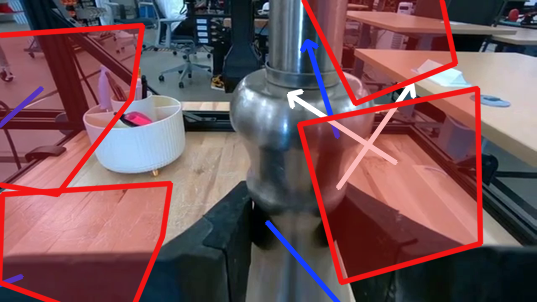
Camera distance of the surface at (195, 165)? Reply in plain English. I'd estimate 48.0 centimeters.
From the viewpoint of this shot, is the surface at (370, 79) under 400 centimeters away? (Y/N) Y.
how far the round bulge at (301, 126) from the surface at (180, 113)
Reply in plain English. About 41.8 centimeters apart.
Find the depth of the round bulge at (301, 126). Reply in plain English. It's 6.6 centimeters away.
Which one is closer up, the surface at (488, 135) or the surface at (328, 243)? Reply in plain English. That would be the surface at (328, 243).
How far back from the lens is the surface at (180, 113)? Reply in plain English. Approximately 45.0 centimeters.
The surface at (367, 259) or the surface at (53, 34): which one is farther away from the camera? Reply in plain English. The surface at (53, 34).
